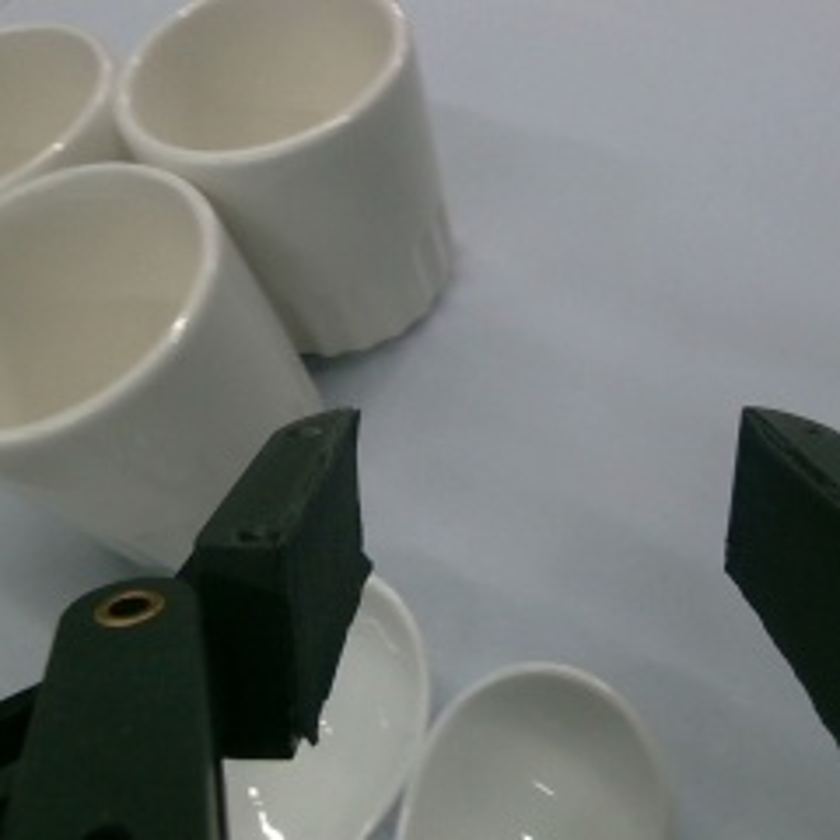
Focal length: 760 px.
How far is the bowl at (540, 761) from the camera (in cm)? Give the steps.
Real span: about 4.0 cm
Edge pixels: (425, 752), (656, 752)
Span in the image = 656 - 425 = 231 px
Depth = focal length * real span / span in the image = 760 * 4.0 / 231 = 13.2 cm
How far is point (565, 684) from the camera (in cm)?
12.9
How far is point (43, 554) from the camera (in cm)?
18.4
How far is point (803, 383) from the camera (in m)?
0.180
